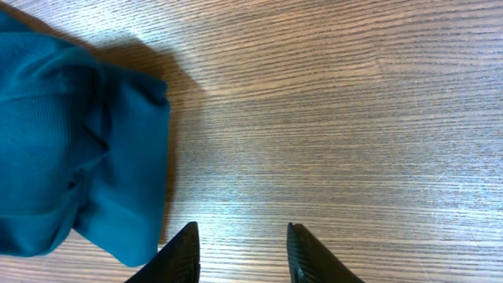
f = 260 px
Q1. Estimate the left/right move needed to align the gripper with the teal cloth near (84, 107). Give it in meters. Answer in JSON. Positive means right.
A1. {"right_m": -0.101}

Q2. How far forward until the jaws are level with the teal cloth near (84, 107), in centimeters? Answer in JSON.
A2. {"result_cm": 7.6}

